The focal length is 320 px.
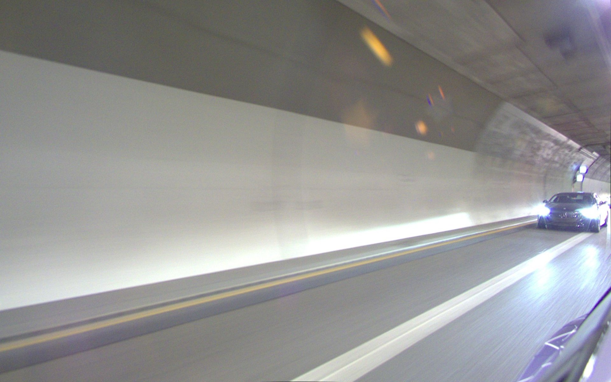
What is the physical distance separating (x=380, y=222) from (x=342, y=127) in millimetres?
2777

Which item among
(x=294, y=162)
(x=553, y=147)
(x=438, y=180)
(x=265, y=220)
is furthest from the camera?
(x=553, y=147)

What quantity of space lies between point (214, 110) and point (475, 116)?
10.2m

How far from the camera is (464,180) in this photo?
12.8 m

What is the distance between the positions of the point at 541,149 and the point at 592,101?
5941 millimetres

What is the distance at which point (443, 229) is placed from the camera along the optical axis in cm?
1081

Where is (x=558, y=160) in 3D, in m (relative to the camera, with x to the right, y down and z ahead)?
(18.39, -1.85, 22.59)

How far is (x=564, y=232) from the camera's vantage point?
11.3m

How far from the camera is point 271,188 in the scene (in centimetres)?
648

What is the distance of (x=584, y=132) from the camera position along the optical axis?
792 inches

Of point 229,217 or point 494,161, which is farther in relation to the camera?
point 494,161

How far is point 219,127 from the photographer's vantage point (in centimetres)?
569

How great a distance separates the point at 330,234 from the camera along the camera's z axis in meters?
7.30

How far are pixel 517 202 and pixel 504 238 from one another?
898 centimetres

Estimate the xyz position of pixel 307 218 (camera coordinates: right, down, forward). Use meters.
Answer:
(0.14, 0.66, 7.00)

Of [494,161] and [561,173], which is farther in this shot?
[561,173]

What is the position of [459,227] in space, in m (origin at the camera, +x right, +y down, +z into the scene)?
(5.74, 1.39, 11.51)

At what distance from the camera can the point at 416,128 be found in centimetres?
976

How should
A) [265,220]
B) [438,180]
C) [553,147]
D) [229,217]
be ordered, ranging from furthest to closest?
[553,147], [438,180], [265,220], [229,217]

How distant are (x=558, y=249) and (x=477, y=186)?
19.3 feet

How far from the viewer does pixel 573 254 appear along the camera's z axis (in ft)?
24.2

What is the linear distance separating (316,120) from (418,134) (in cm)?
444

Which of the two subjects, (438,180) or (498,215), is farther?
(498,215)
